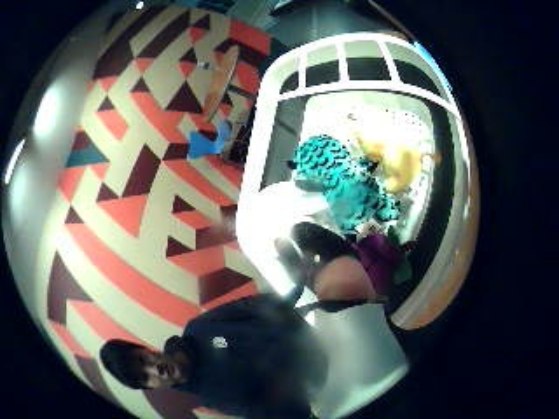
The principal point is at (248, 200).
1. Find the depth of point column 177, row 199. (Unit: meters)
1.487 meters.
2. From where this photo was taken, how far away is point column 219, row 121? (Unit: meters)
2.028 meters.
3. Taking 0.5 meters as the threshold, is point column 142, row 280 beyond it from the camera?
Yes.
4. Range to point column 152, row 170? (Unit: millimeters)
1492 millimeters.
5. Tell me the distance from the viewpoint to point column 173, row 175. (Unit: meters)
1.646 meters.
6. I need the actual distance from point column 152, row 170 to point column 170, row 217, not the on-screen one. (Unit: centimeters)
71.4 centimeters.
